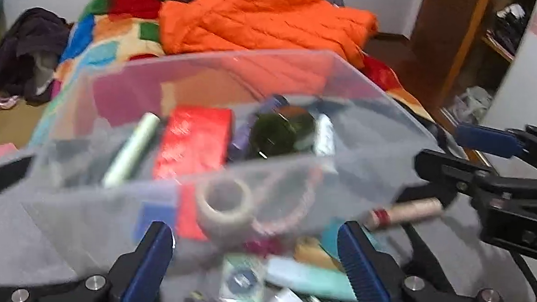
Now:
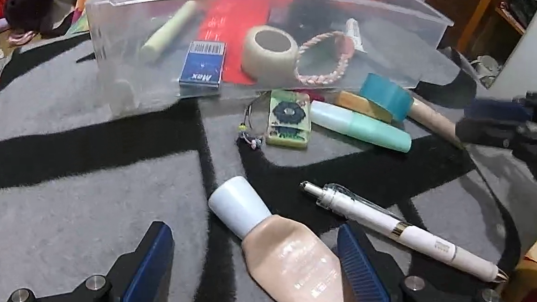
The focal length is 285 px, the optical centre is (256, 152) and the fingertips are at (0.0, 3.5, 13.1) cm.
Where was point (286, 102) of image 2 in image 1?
[240, 268]
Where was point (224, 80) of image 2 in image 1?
[180, 237]
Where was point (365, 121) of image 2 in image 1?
[320, 277]
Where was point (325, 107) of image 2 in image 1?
[282, 265]
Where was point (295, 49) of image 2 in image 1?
[251, 201]
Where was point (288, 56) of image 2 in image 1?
[242, 216]
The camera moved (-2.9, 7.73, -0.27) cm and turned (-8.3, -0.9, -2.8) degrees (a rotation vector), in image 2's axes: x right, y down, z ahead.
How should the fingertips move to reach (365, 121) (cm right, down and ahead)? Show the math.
Same point in image 1: (320, 277)
Lens distortion: too large to triangulate
Depth by eye ≈ 17.0 cm
Right of the camera ≈ 6.9 cm
Down from the camera ≈ -1.9 cm
From the fingertips = (right, down, depth) - fingertips = (6.9, -1.9, 17.0) - (0.0, 3.5, 13.1) = (6.9, -5.4, 3.9) cm
If I closed now, would that point be between the fingertips? no
